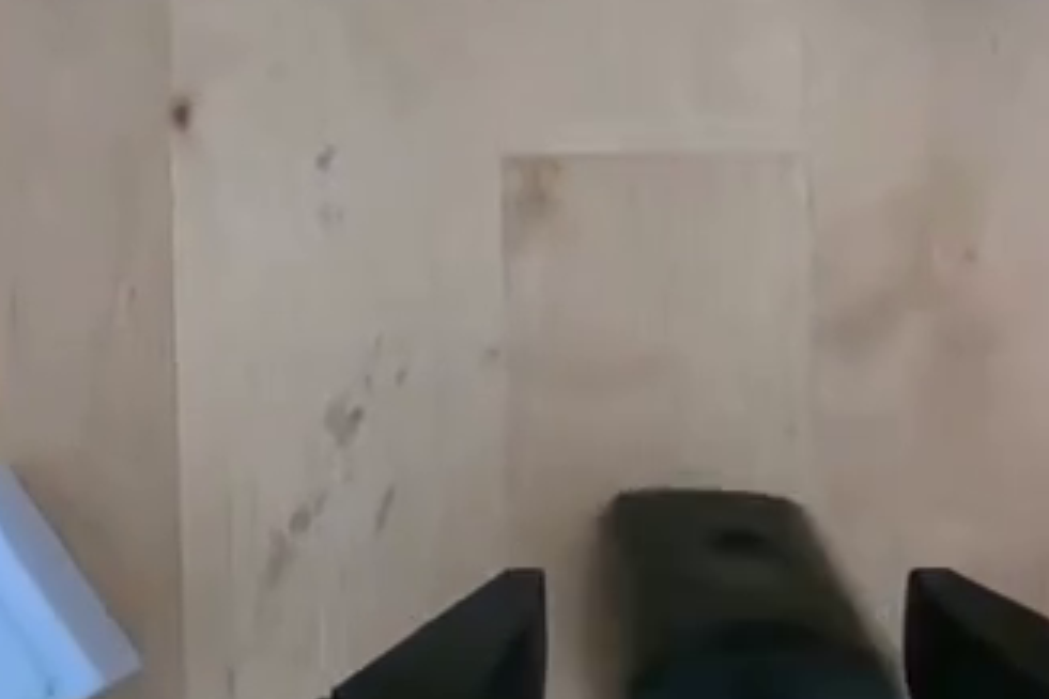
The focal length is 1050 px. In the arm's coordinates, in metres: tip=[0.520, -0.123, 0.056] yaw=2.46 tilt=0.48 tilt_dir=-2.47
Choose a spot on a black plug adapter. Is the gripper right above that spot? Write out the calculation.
Black plug adapter: pixel (739, 681)
Going straight down, the gripper lands at: (726, 606)
Offset right in the picture ~ -0.001 m
Offset up in the picture ~ -0.007 m
Picture right, in the arm's axes = (cos(yaw), sin(yaw)) = (cos(2.46), sin(2.46)) = (-0.777, 0.630)
Picture up, in the arm's axes = (-sin(yaw), cos(yaw)) = (-0.630, -0.777)
Move = offset right * picture right + offset up * picture up = -0.001 * (-0.777, 0.630) + (-0.007) * (-0.630, -0.777) = (0.005, 0.005) m
Target = tip + move = (0.520, -0.123) + (0.005, 0.005) = (0.525, -0.118) m
Length of the move = sqrt(0.005**2 + 0.005**2) = 0.007 m
Lined up (within 0.02 m)? 0.007 < 0.02, so yes
